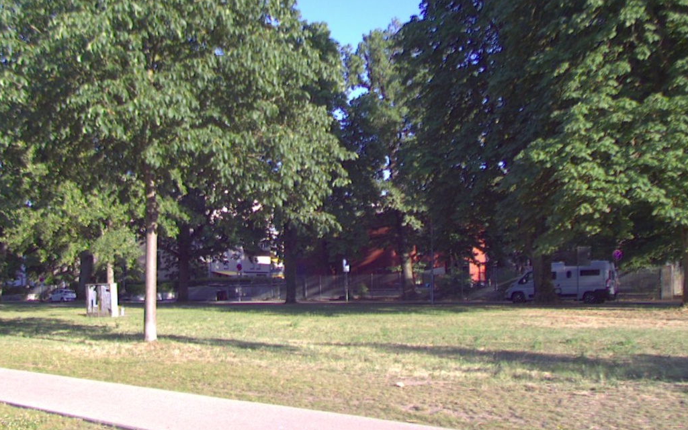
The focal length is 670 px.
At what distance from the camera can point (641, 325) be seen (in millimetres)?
17355

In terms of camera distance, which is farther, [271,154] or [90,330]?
[90,330]

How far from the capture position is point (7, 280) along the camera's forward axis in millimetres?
21098

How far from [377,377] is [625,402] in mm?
2880

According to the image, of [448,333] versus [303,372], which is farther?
[448,333]

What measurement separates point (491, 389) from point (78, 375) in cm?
606

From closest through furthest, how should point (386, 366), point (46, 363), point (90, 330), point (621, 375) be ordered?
point (621, 375)
point (386, 366)
point (46, 363)
point (90, 330)

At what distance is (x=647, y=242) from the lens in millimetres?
43414

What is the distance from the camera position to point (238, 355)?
1119cm

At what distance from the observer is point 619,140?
18109mm

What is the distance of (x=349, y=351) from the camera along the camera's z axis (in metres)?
12.0

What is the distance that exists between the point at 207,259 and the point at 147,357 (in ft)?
106

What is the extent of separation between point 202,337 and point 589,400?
407 inches

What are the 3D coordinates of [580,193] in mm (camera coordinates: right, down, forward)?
(5633, -454, 17111)

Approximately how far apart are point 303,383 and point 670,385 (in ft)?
13.2

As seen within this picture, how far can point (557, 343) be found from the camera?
1326 cm

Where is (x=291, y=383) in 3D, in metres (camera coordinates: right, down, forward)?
(-0.65, 2.03, 8.17)

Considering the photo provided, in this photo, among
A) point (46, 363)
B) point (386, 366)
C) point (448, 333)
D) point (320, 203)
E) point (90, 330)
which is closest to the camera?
point (386, 366)

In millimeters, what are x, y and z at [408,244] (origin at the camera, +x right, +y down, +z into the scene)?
(5014, 2301, 54418)

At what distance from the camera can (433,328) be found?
1794cm

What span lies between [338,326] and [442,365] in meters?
8.71

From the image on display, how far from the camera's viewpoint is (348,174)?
13.0 meters

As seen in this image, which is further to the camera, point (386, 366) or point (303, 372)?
point (386, 366)
